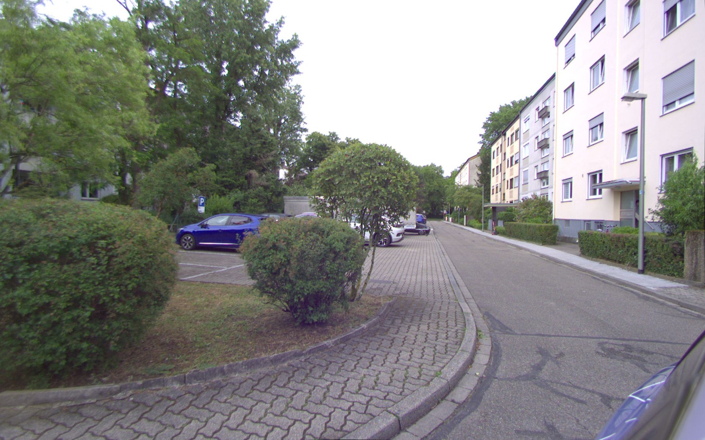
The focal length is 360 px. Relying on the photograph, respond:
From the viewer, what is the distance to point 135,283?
687 centimetres

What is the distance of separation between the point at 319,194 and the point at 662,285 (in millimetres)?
7631

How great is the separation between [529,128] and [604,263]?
31.1m

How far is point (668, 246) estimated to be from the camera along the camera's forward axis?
337 inches

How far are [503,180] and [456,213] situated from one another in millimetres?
16186

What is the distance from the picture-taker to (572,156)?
21889 mm

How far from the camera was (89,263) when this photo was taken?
2816 mm

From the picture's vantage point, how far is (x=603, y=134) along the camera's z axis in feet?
60.7

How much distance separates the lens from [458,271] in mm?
9818

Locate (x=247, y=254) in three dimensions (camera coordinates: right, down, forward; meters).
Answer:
(-1.09, 0.41, 3.99)

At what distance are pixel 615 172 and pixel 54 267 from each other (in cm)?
2045

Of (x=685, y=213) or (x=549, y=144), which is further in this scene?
(x=549, y=144)

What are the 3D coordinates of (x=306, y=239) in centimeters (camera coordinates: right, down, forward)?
(-47, 27, 414)

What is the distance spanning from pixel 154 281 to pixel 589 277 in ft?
32.8

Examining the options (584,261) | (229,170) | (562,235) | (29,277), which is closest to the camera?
(29,277)

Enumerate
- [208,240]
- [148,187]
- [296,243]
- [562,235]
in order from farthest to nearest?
[562,235] → [148,187] → [208,240] → [296,243]

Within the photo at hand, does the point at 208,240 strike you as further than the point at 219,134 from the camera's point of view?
No

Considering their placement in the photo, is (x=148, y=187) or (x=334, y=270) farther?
(x=148, y=187)

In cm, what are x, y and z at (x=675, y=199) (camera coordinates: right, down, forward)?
(779, -38, 865)

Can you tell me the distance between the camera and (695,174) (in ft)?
27.7

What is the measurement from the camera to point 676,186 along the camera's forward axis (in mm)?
8831

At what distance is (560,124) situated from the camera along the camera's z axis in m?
24.1

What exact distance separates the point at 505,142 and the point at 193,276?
50.9 metres
